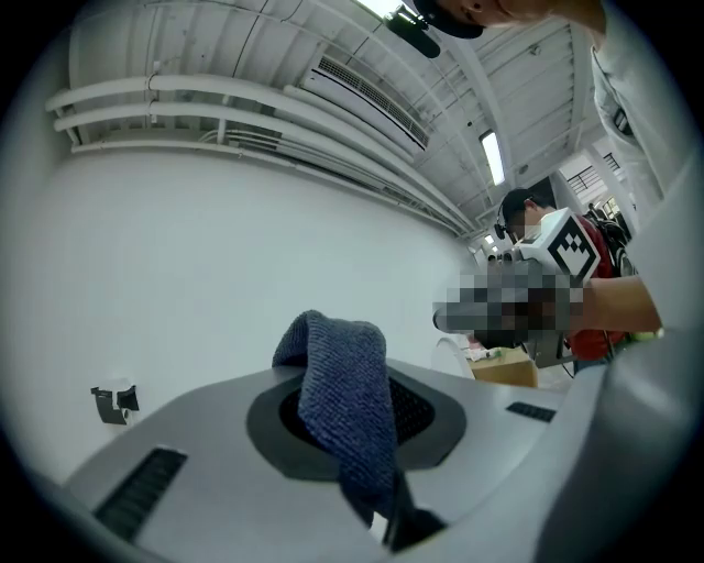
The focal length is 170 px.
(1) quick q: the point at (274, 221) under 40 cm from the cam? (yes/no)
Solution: no
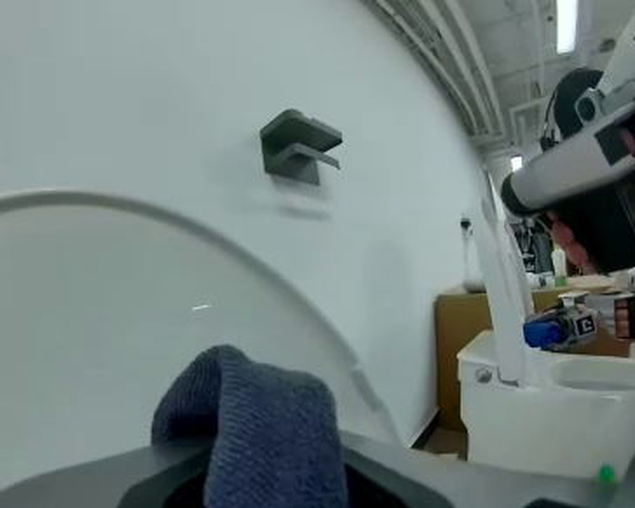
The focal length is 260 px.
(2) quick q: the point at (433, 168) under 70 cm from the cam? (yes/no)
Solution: no
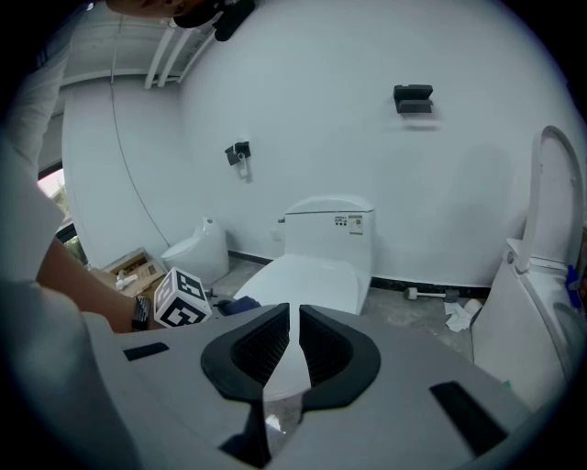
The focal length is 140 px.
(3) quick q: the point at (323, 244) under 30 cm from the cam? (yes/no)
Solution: no
